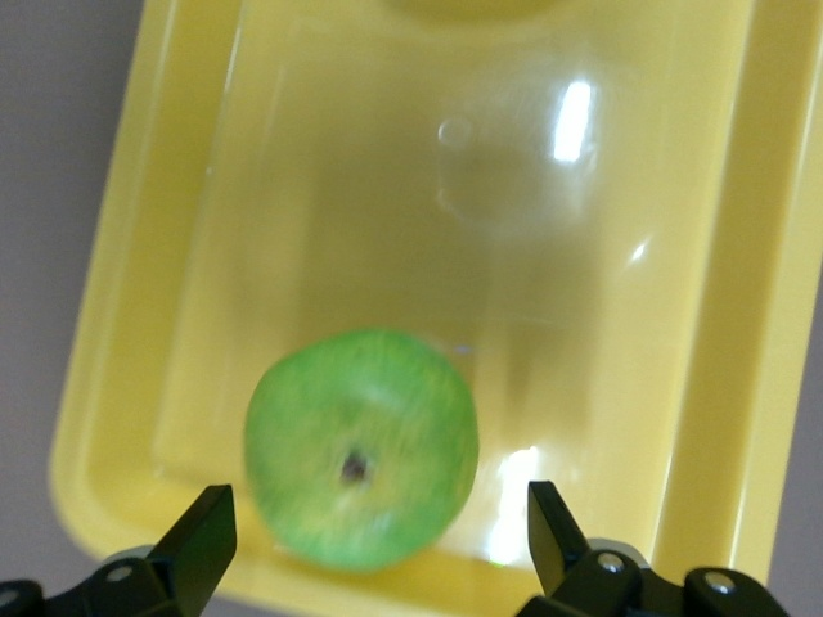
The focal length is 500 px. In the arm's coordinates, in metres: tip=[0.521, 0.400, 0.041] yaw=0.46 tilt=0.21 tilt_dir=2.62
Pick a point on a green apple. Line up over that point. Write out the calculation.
Green apple: at (363, 447)
Where the gripper would land: (381, 491)
Offset right in the picture ≈ 0.001 m
Offset up in the picture ≈ 0.020 m
Picture right, in the arm's axes = (cos(yaw), sin(yaw)) = (cos(0.46), sin(0.46)) = (0.896, 0.444)
Picture up, in the arm's axes = (-sin(yaw), cos(yaw)) = (-0.444, 0.896)
Move = offset right × picture right + offset up × picture up = 0.001 × (0.896, 0.444) + 0.020 × (-0.444, 0.896) = (-0.008, 0.018) m
Target = tip + move = (0.521, 0.400) + (-0.008, 0.018) = (0.513, 0.418) m
Distance to move = √((-0.008)² + 0.018²) = 0.01970 m
Lined up before the move (within 0.02 m)? 0.01970 < 0.02, so yes
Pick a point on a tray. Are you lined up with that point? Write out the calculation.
Tray: at (727, 323)
Where the gripper would land: (381, 491)
Offset right in the picture ≈ 0.125 m
Offset up in the picture ≈ 0.053 m
Picture right, in the arm's axes = (cos(yaw), sin(yaw)) = (cos(0.46), sin(0.46)) = (0.896, 0.444)
Picture up, in the arm's axes = (-sin(yaw), cos(yaw)) = (-0.444, 0.896)
Move = offset right × picture right + offset up × picture up = 0.125 × (0.896, 0.444) + 0.053 × (-0.444, 0.896) = (0.088, 0.103) m
Target = tip + move = (0.521, 0.400) + (0.088, 0.103) = (0.609, 0.503) m
Distance to move = √(0.088² + 0.103²) = 0.135 m
Lined up (within 0.02 m)? 0.135 ≥ 0.02, so no
